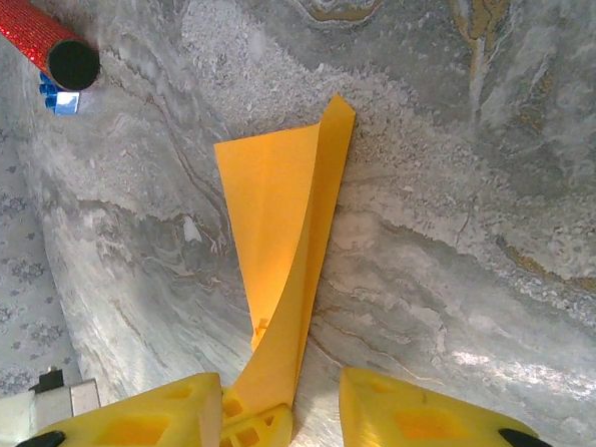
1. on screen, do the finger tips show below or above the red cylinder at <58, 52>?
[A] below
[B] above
[A] below
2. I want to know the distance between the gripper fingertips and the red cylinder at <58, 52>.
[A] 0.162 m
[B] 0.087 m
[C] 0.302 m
[C] 0.302 m
